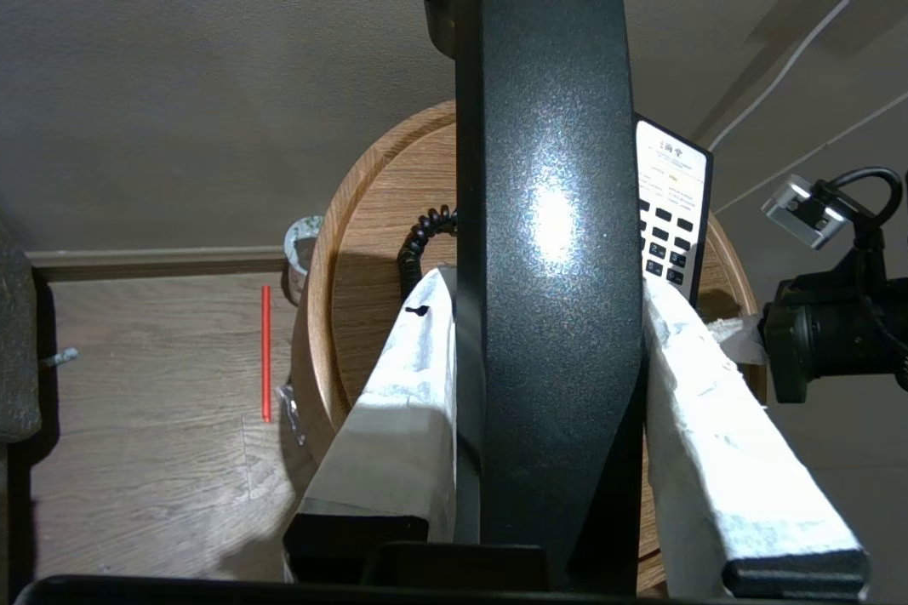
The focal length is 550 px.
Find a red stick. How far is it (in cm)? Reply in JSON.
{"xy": [266, 290], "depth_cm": 94.8}
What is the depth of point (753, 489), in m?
0.07
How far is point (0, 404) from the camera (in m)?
0.57
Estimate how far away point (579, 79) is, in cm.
9.8
